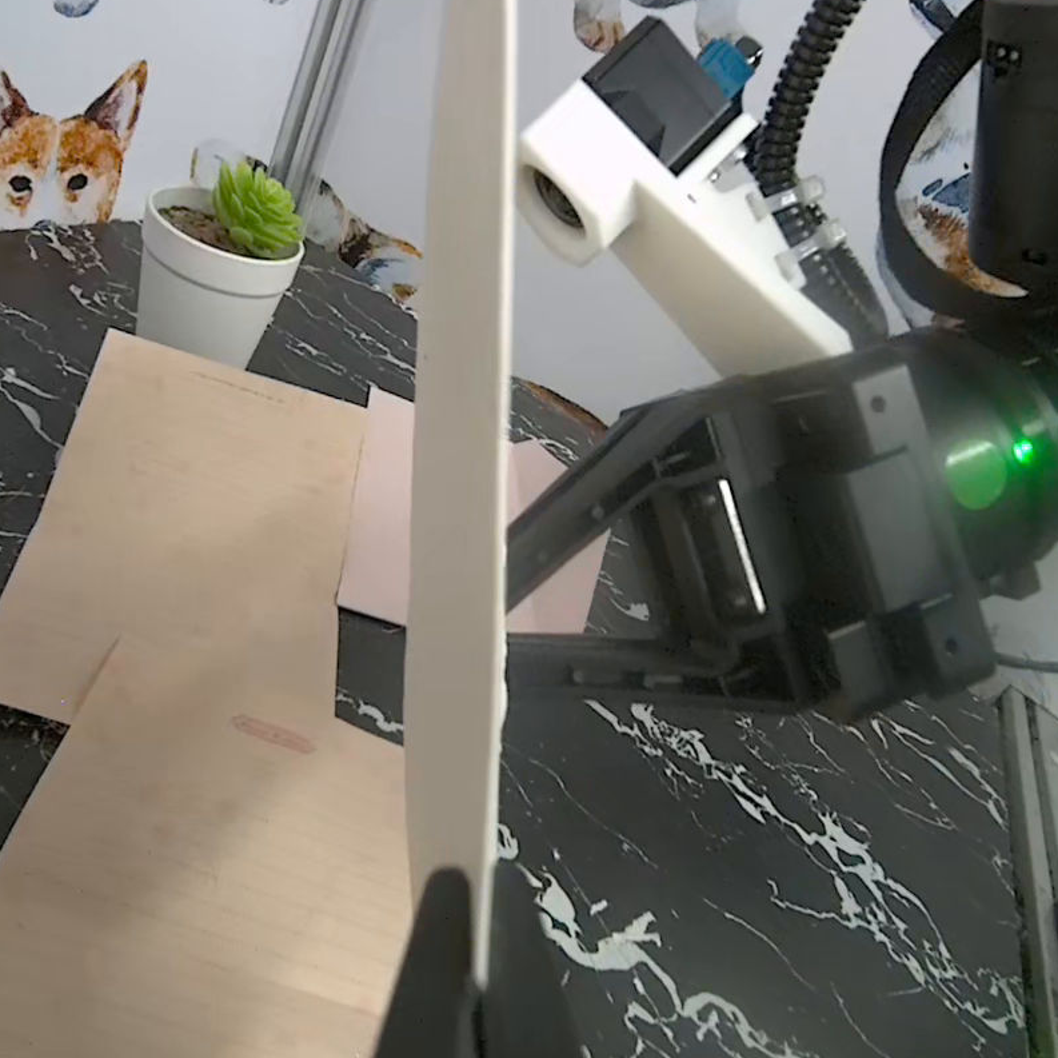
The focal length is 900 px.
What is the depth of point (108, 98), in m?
0.650
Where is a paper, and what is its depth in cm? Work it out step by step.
Location: (194, 519)
Endpoints: (42, 513), (334, 603)
Apparent span = √((334 - 42)² + (603 - 513)²) = 306 px
Real span ≈ 13.6 cm
Distance = focal length · real span / apparent span = 900 · 13.6 / 306 = 40.0 cm
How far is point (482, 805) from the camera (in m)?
0.086
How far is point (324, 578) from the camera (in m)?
0.438
